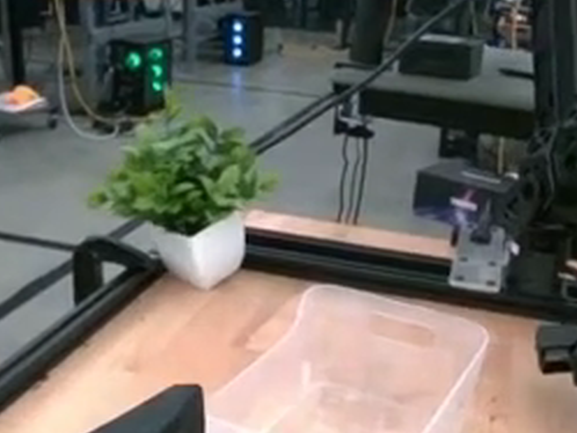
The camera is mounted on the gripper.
estimated depth of point <517, 116> - 0.989 metres
range to point <281, 28> - 5.678 metres
point <564, 184> camera depth - 0.616 metres
distance from camera to point <466, 309> - 0.725 metres
estimated depth of point <455, 98> - 1.042 metres
